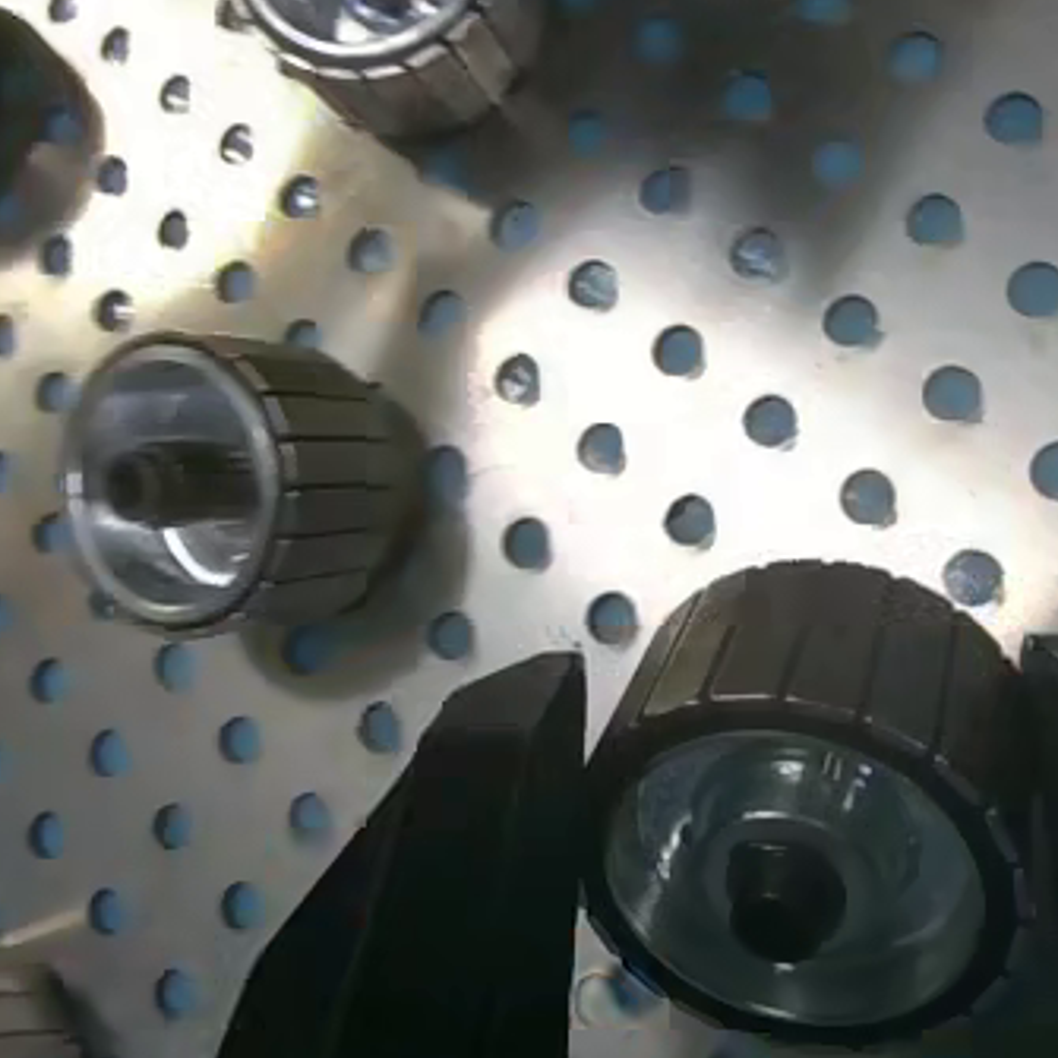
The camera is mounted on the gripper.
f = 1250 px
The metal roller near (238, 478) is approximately 41 millimeters in width.
